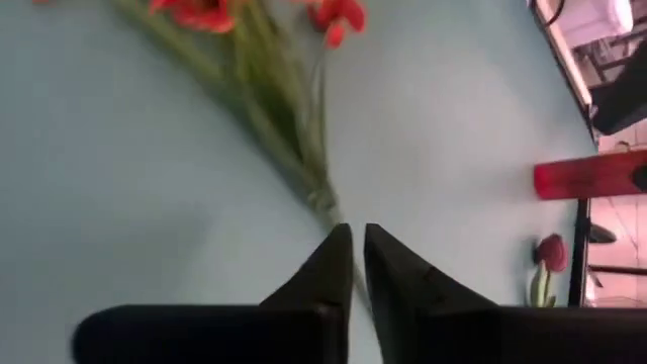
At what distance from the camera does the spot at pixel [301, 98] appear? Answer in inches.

about 7.9 inches

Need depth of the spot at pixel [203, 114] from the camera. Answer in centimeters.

about 16.9 centimeters

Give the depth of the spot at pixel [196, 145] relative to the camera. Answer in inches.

about 6.5 inches

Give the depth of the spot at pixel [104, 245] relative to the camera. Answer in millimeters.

about 135 millimeters

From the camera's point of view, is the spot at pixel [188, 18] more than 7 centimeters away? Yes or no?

yes

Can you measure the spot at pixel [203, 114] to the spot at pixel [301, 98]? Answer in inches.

about 2.4 inches

